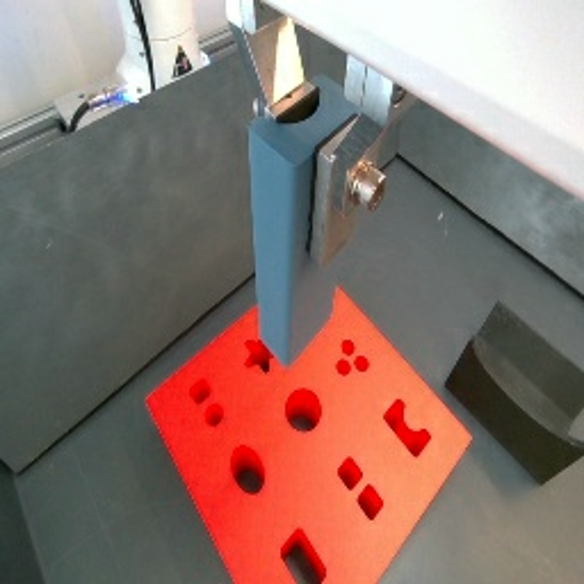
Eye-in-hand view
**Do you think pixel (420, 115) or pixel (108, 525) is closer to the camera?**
pixel (108, 525)

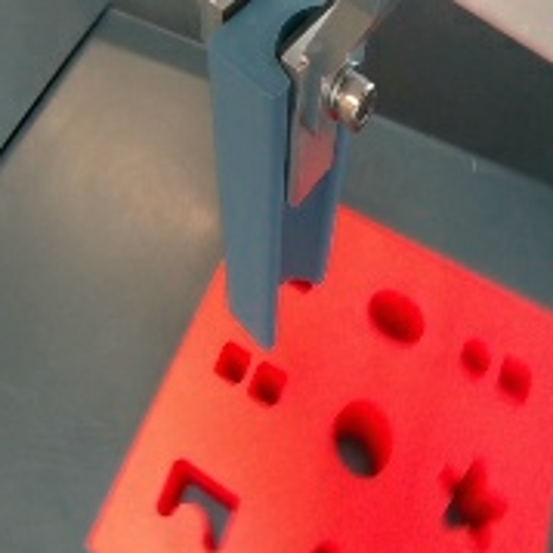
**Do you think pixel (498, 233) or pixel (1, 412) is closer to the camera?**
pixel (1, 412)

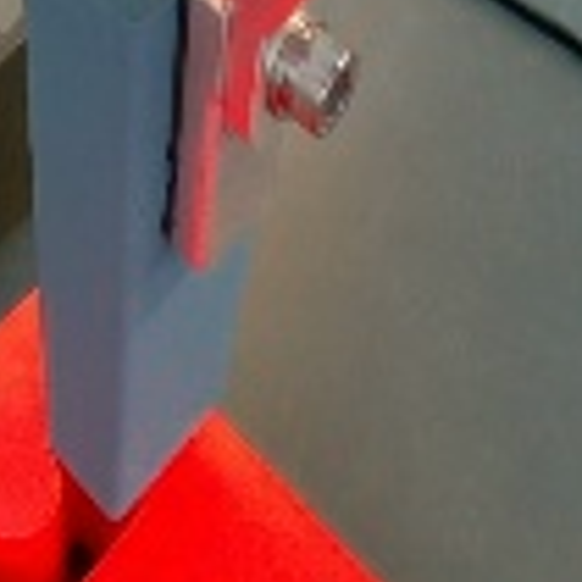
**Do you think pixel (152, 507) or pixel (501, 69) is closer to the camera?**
pixel (152, 507)

